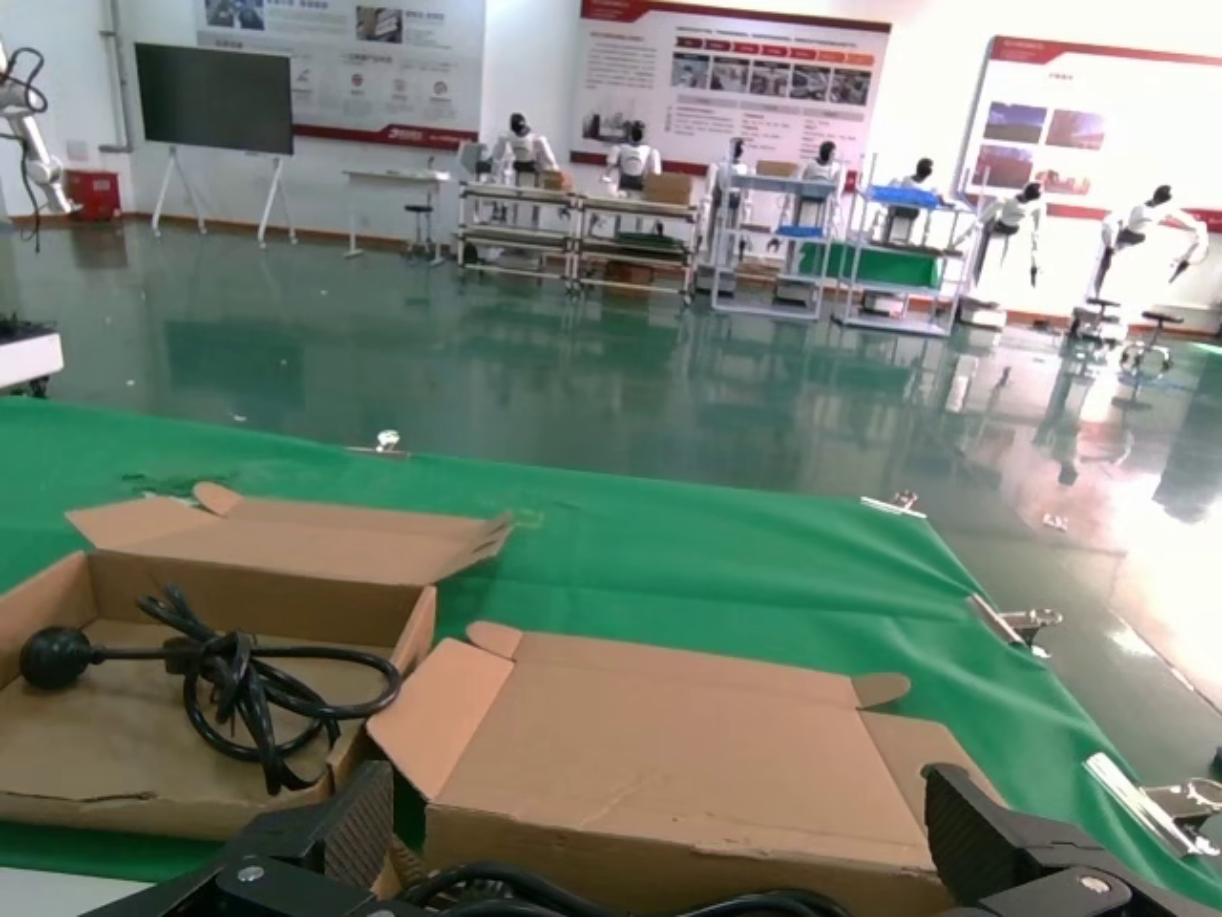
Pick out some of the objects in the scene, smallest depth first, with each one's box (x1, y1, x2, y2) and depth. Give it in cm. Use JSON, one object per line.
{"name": "open brown cardboard box", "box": [369, 623, 987, 917], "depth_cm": 37.9}
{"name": "coiled black cable", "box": [21, 585, 401, 795], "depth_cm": 37.9}
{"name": "open brown cardboard box", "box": [0, 483, 508, 839], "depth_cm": 40.5}
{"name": "silver metal binder clip", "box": [1085, 753, 1222, 858], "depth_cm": 44.3}
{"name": "white desk", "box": [0, 332, 65, 390], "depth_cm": 262.0}
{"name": "black round stool", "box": [1121, 309, 1184, 378], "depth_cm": 607.5}
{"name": "white humanoid robot", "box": [880, 157, 943, 245], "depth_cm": 627.1}
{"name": "black display screen", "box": [136, 44, 294, 155], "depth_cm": 635.5}
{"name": "red box", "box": [65, 170, 120, 222], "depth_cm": 637.2}
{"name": "white humanoid robot", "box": [781, 139, 846, 235], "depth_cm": 637.6}
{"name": "white humanoid robot", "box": [1069, 185, 1209, 346], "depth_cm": 639.4}
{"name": "open brown cardboard box", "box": [643, 172, 693, 206], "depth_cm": 646.4}
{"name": "white humanoid robot", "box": [601, 120, 663, 199], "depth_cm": 647.5}
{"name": "white humanoid robot", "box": [953, 181, 1046, 329], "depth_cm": 649.5}
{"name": "white humanoid robot", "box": [491, 113, 558, 185], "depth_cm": 651.8}
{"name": "white humanoid robot", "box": [703, 138, 754, 267], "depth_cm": 653.2}
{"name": "white desk", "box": [344, 170, 451, 266], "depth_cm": 664.2}

